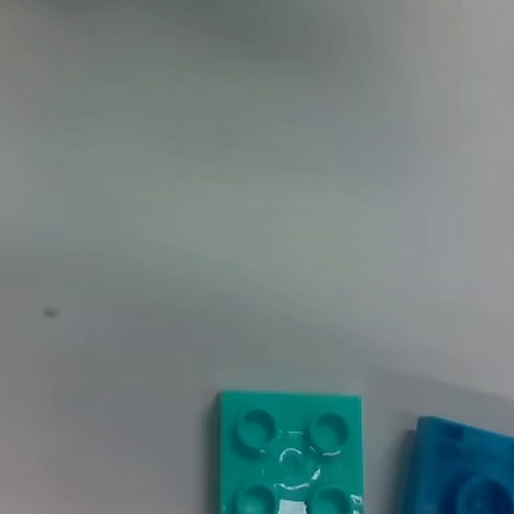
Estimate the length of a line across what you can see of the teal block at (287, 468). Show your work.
Real size ≈ 3.1 cm
Opposite edges: (215, 468), (362, 468)
Size in pixels = 362 - 215 = 147 px
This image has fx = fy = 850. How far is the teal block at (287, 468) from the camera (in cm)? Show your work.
Depth = focal length · real size / size in pixels = 850 · 3.1 / 147 = 17.9 cm
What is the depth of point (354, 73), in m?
0.216
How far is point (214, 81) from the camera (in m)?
0.216
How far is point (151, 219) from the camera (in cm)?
20.7
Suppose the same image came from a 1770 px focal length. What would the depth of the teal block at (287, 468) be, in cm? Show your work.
Depth = focal length · real size / size in pixels = 1770 · 3.1 / 147 = 37.3 cm
